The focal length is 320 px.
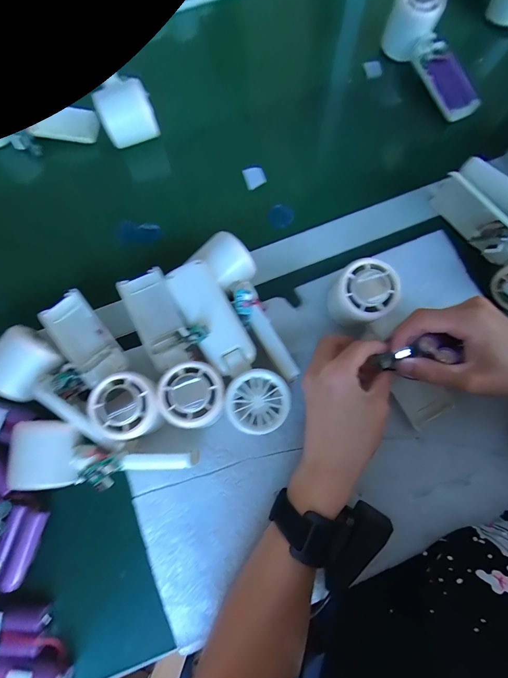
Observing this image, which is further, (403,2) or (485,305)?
(403,2)

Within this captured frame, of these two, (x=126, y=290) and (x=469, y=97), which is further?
(x=469, y=97)

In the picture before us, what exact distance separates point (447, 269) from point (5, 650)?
539mm

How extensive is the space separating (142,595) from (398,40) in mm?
711

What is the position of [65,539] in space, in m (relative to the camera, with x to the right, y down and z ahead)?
(-0.181, 0.194, 0.288)

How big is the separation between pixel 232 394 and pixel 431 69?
47.8 centimetres

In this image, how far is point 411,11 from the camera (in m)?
0.418

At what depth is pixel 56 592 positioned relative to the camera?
277mm

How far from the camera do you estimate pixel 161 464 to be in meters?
0.259

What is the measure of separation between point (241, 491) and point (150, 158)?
44.1 cm

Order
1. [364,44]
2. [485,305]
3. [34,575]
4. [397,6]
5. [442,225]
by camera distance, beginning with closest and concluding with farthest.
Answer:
1. [485,305]
2. [34,575]
3. [442,225]
4. [397,6]
5. [364,44]

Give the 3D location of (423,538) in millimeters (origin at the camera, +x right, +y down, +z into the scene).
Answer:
(153, 182, 270)

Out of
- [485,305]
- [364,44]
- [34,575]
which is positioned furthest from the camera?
[364,44]

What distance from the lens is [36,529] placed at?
281 millimetres

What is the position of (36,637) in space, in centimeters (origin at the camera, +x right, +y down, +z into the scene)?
(-18.9, 26.1, 25.4)

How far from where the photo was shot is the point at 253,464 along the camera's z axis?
0.970 feet

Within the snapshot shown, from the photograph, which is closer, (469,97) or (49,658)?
(49,658)

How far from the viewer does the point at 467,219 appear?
0.355 meters

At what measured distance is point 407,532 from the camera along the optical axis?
0.898 ft

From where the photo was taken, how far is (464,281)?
33.1cm

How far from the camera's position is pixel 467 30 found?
1.732 feet

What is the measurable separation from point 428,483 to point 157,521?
0.838 feet

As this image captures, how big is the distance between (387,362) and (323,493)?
12.9cm
